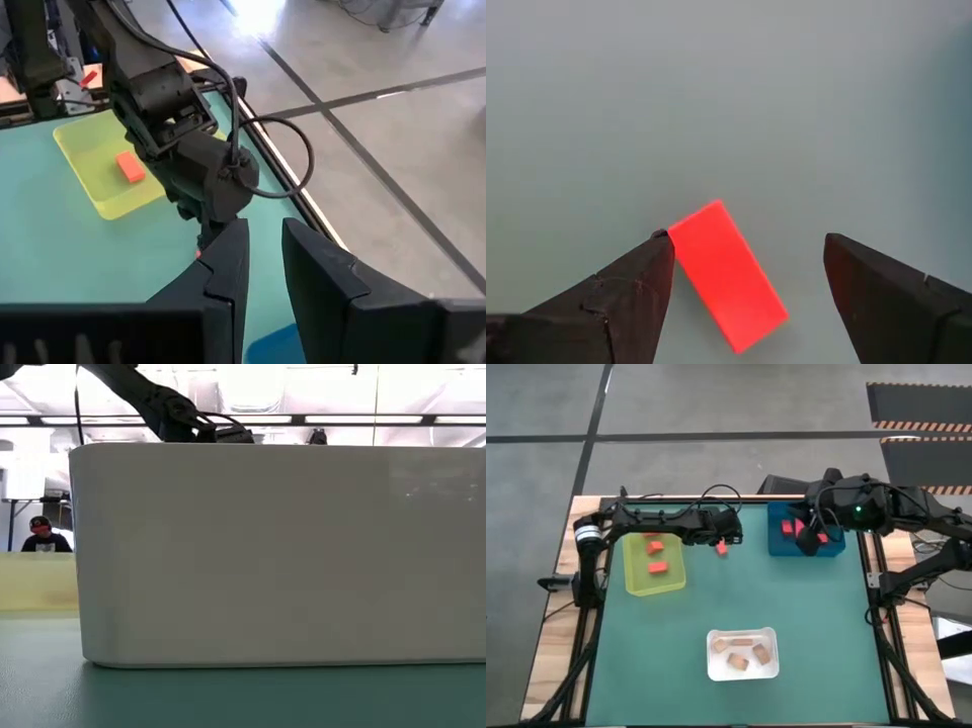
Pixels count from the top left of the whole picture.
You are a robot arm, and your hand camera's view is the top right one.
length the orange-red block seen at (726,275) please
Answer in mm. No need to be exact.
59
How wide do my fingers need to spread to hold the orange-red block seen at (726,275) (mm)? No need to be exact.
28
